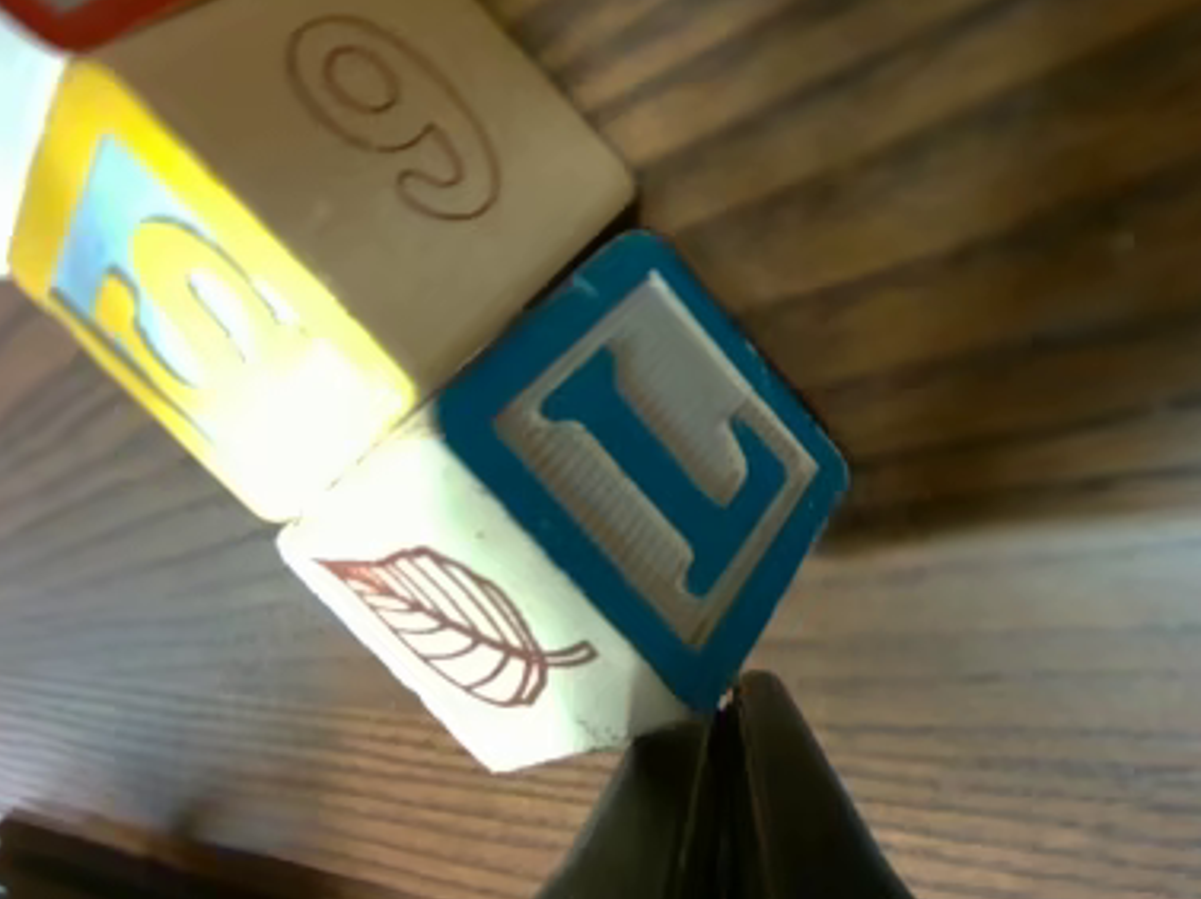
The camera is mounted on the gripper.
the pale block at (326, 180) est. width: 4.1 cm.
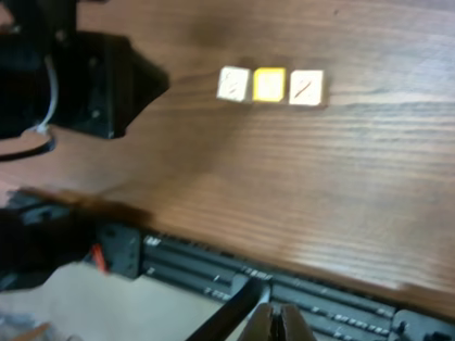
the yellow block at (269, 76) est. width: 3.1 cm.
